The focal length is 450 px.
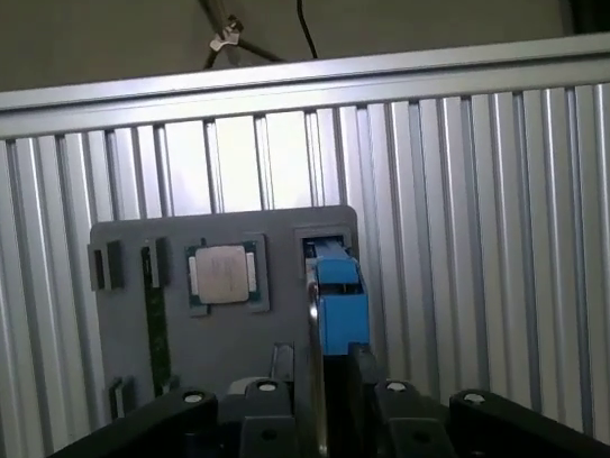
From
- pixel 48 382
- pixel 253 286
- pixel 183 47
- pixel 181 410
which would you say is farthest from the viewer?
pixel 183 47

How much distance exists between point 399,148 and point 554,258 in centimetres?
14.9

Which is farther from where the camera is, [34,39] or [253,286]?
[34,39]

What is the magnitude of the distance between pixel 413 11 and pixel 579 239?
0.87m

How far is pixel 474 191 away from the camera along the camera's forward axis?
34.8 cm

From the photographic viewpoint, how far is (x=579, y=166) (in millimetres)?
346

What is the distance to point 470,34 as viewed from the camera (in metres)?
1.05

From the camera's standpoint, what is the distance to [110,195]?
1.115 feet

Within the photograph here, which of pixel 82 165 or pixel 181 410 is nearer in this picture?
pixel 181 410

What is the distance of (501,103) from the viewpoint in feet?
1.12

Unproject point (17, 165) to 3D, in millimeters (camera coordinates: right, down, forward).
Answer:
(-230, -51, 343)

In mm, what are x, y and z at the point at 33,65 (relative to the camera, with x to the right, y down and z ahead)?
(-664, -399, 1046)

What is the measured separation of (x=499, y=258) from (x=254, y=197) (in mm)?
195

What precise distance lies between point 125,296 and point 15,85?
1000 millimetres

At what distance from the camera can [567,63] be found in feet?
1.12

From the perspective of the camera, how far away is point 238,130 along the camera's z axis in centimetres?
33.8

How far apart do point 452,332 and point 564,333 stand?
0.09 meters

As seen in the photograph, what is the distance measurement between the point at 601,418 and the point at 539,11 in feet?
3.34

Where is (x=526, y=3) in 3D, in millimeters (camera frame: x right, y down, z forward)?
(524, -534, 1058)

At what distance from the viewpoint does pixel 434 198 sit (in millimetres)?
344

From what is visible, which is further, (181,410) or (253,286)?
(253,286)

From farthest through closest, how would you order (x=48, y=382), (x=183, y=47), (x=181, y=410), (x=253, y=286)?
(x=183, y=47)
(x=48, y=382)
(x=253, y=286)
(x=181, y=410)

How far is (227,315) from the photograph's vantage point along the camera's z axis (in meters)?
0.34
